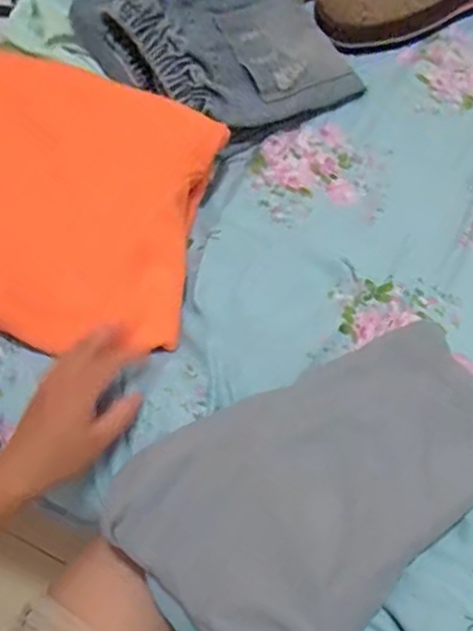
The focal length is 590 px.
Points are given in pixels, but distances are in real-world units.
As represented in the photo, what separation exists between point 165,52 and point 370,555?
0.494 meters

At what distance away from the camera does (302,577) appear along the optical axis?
1.170ft

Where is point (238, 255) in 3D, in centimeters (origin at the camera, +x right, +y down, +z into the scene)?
(0.4, -5.3, 56.3)

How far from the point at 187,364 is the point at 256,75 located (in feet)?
1.095

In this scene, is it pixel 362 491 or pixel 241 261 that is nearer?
pixel 362 491

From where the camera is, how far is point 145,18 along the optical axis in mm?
610

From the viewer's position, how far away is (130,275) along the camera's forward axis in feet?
1.712

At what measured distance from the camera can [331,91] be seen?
0.682 metres

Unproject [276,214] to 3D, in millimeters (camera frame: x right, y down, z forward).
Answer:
(41, -96, 601)

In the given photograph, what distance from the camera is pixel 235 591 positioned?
0.360 meters

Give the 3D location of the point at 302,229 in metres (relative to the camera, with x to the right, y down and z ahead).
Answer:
(0.067, -0.081, 0.591)

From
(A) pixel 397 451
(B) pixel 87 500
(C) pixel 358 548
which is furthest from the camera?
(B) pixel 87 500

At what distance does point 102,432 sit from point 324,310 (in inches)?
8.84

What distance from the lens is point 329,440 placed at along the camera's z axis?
1.345 feet

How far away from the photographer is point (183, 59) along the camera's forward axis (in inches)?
24.22

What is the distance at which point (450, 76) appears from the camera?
69.9 centimetres

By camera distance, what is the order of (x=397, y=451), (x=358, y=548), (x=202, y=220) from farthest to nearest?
(x=202, y=220) → (x=397, y=451) → (x=358, y=548)

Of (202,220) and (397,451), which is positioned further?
(202,220)

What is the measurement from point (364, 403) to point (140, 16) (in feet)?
1.384

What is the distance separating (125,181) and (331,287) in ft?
0.674

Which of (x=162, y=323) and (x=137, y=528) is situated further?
(x=162, y=323)

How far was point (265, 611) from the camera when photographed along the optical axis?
1.147 feet

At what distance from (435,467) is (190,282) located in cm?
27.0
